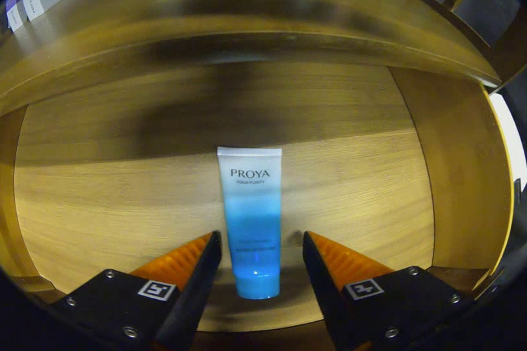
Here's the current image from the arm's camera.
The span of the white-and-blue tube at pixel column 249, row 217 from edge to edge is 4 centimetres.
